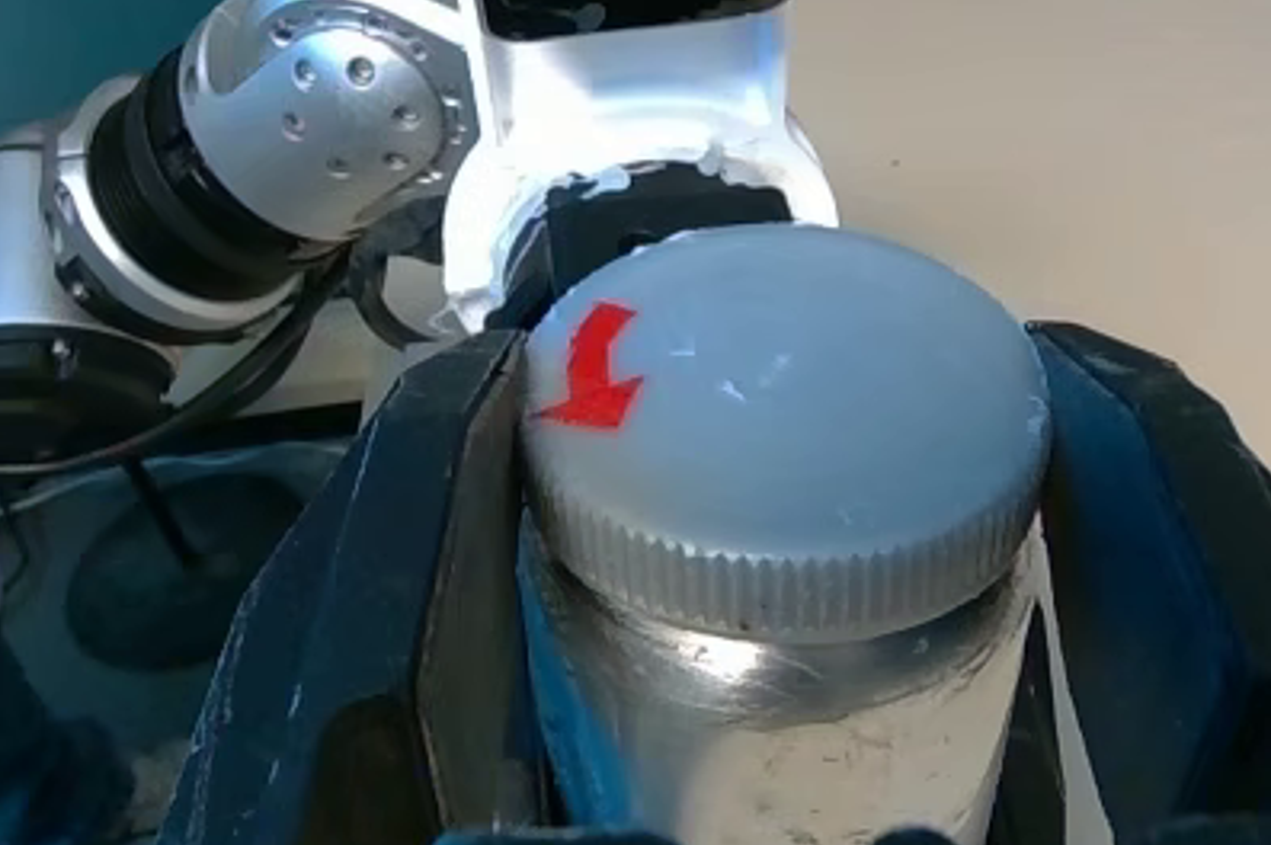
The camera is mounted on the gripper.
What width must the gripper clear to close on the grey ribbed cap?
4.8 cm

